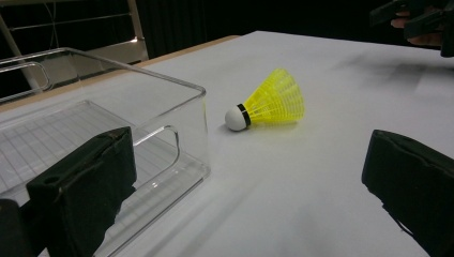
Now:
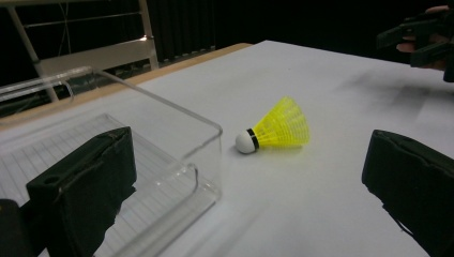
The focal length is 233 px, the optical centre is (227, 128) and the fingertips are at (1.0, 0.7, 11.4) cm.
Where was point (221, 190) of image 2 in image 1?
[209, 167]
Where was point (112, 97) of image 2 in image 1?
[96, 86]
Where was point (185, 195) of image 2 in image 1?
[166, 168]
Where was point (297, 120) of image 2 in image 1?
[290, 91]
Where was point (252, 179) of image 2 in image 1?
[243, 155]
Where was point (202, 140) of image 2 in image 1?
[183, 101]
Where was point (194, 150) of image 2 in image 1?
[172, 108]
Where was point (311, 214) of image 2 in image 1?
[308, 189]
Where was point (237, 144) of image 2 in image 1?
[227, 121]
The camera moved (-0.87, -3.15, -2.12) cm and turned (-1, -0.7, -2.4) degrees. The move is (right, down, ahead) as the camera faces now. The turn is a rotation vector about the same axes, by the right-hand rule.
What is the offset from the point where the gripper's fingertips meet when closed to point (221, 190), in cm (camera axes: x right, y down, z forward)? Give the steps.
Match in image 1: (209, 167)
Lens distortion: small
With the camera's turn undone = (209, 167) rotated by (1, 0.7, 2.4) degrees = (210, 162)
Parallax in y = 162 - 190 = -28 px
Pixels from centre = 162 - 128 = 34 px
Depth = (focal length × move down - pixels from centre × move ahead) / parallax = (233 × (-3.15) - 34 × (-2.12)) / (-28) = (-733.95 - (-72.08)) / (-28) = -661.87 / (-28) = 23.6 cm
Right of the camera = (x - centre x) × depth / focal length = (221 - 227) × 23.6 / 233 = -0.6 cm
Down from the camera = (y - centre y) × depth / focal length = (190 - 128) × 23.6 / 233 = 6.3 cm
From the fingertips = (right, down, depth) - fingertips = (-0.6, 6.3, 23.6) - (1.0, 0.7, 11.4) = (-1.6, 5.6, 12.2) cm
Between the fingers? no
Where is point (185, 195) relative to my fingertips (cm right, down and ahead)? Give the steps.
Match in image 1: (166, 168)
Lens distortion: small
With the camera's turn undone = (166, 168) rotated by (1, 0.7, 2.4) degrees = (168, 161)
Parallax in y = 161 - 195 = -34 px
Pixels from centre = 161 - 128 = 33 px
Depth = (focal length × move down - pixels from centre × move ahead) / parallax = (233 × (-3.15) - 33 × (-2.12)) / (-34) = (-733.95 - (-69.96)) / (-34) = -663.99 / (-34) = 19.5 cm
Right of the camera = (x - centre x) × depth / focal length = (185 - 227) × 19.5 / 233 = -3.5 cm
Down from the camera = (y - centre y) × depth / focal length = (195 - 128) × 19.5 / 233 = 5.6 cm
From the fingertips = (right, down, depth) - fingertips = (-3.5, 5.6, 19.5) - (1.0, 0.7, 11.4) = (-4.5, 4.9, 8.1) cm
Between the fingers? no
